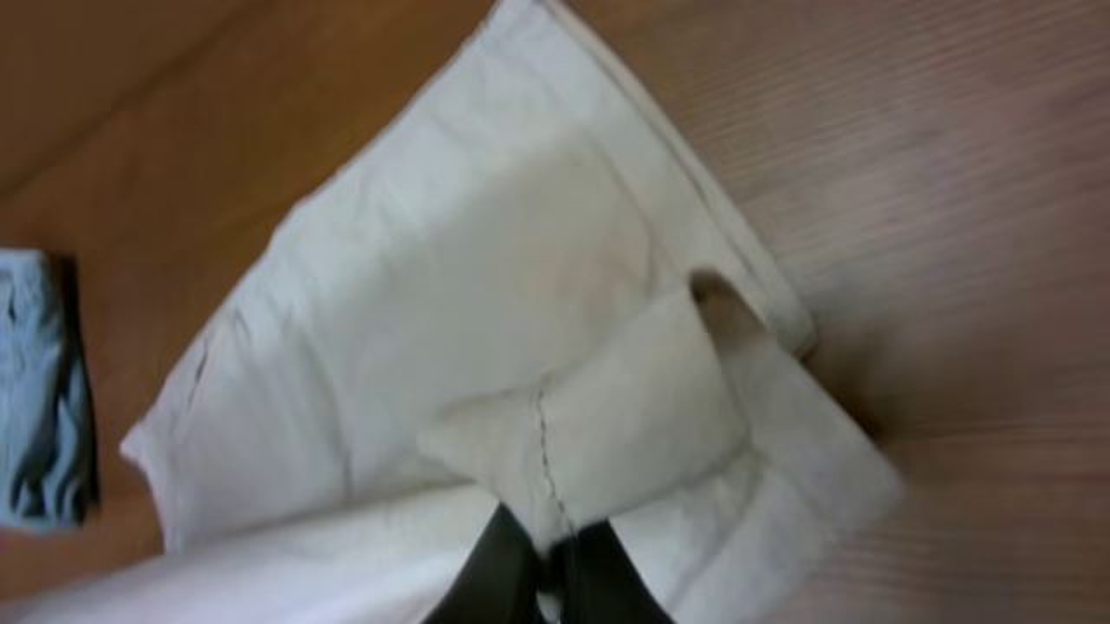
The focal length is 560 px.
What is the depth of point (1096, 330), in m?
0.20
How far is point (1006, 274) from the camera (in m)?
0.21
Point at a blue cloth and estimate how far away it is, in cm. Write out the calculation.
Location: (47, 470)
Endpoints: (47, 257), (47, 529)
Span in pixels = 529 - 257 = 272 px
Real span: about 27.0 cm
Distance from the camera = focal length * real span / span in pixels = 560 * 27.0 / 272 = 55.6 cm
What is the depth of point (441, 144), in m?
0.34
